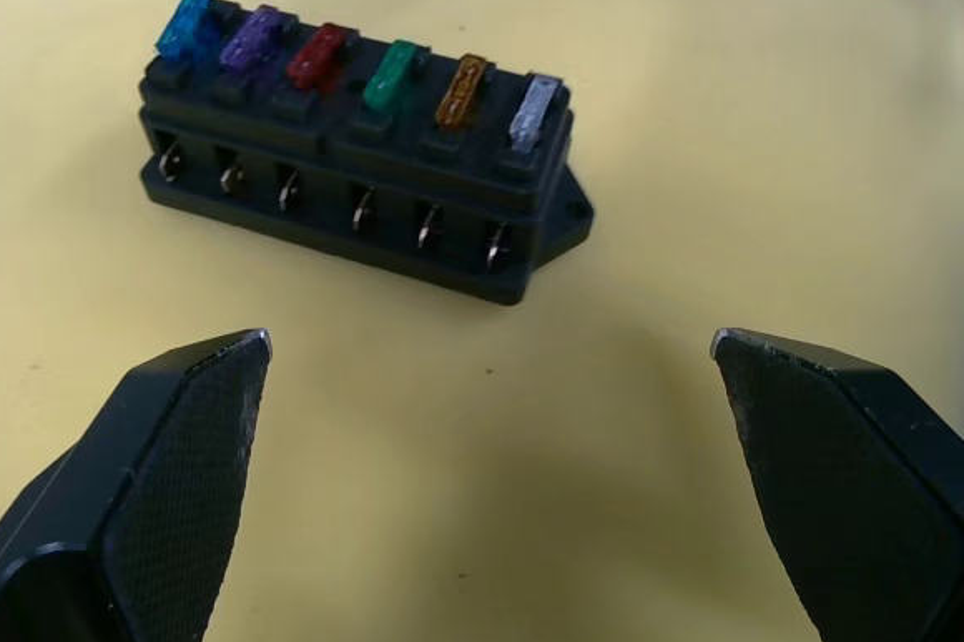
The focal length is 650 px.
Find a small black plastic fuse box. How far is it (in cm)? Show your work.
Position in the image: (275, 147)
Endpoints: (143, 79), (592, 210)
Span in pixels = sqrt((592 - 143)**2 + (210 - 79)**2) = 468 px
Physical span ~ 10.4 cm
Distance from the camera = focal length * physical span / span in pixels = 650 * 10.4 / 468 = 14.4 cm
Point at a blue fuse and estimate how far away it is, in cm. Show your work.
Position in the image: (190, 35)
Endpoints: (173, 18), (214, 42)
Span in pixels = sqrt((214 - 173)**2 + (42 - 18)**2) = 48 px
Physical span ~ 1.0 cm
Distance from the camera = focal length * physical span / span in pixels = 650 * 1.0 / 48 = 13.5 cm
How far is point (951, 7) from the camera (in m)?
0.216
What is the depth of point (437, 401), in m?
0.134
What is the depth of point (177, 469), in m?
0.068
